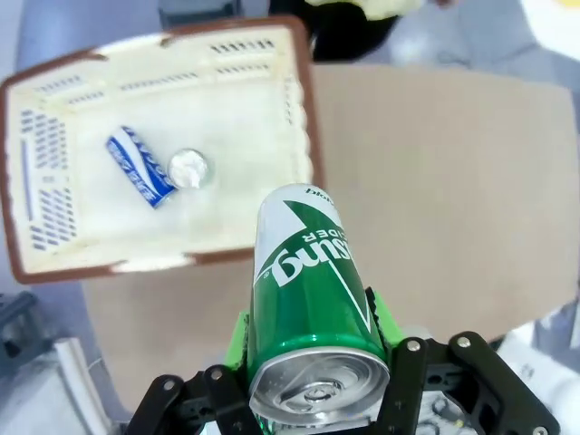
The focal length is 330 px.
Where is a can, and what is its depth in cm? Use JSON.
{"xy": [319, 371], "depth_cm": 9.8}
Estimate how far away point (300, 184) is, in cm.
19.5
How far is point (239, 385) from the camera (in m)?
0.102
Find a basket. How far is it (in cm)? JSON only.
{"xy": [220, 90], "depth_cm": 49.5}
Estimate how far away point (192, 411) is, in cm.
9.2
